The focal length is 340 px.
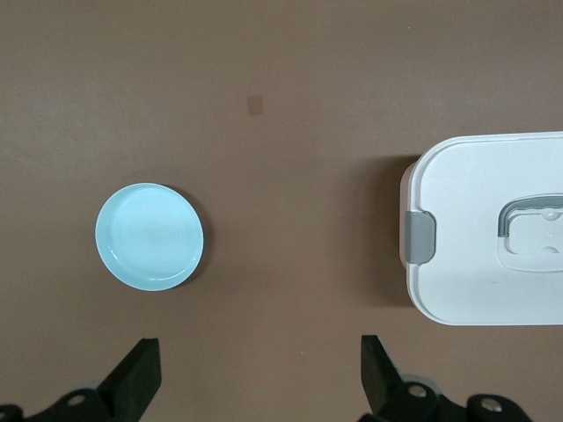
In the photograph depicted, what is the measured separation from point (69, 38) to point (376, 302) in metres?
0.672

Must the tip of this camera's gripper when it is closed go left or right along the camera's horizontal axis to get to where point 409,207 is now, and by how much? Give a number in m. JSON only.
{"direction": "right", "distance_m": 0.162}

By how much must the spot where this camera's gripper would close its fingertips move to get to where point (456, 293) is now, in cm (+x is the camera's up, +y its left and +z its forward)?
(-3.4, -22.2, 25.3)

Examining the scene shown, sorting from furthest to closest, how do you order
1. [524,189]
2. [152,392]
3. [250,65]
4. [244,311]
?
[244,311] > [250,65] > [524,189] > [152,392]

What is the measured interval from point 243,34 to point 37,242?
507 mm

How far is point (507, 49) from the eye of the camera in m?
0.515

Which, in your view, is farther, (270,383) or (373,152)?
(270,383)

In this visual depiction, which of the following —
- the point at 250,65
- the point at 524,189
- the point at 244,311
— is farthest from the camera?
the point at 244,311

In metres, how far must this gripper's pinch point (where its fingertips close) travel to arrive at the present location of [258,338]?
0.471

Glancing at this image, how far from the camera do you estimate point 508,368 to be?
588mm

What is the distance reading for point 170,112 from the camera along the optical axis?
1.827 feet

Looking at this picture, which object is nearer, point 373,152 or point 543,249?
point 543,249

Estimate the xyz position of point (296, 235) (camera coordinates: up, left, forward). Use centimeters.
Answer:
(-3.4, -2.1, 57.5)

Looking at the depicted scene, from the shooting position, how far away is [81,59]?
0.552 meters

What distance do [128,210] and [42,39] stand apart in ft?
1.012

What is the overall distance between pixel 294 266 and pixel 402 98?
323 millimetres

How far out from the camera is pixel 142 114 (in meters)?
0.560

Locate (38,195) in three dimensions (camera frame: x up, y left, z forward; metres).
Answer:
(0.034, 0.430, 0.590)

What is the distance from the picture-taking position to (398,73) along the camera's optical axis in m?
0.529

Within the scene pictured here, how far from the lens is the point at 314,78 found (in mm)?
537

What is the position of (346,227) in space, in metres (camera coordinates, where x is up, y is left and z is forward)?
(-0.021, -0.103, 0.568)

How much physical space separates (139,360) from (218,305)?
1.599 feet

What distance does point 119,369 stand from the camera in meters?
0.122

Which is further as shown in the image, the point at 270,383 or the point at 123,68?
the point at 270,383

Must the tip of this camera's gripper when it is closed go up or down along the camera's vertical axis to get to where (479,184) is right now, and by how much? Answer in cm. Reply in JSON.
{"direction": "up", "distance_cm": 9.8}

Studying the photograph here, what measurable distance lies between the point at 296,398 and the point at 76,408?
0.596 meters

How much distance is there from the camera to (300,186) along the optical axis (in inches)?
22.15
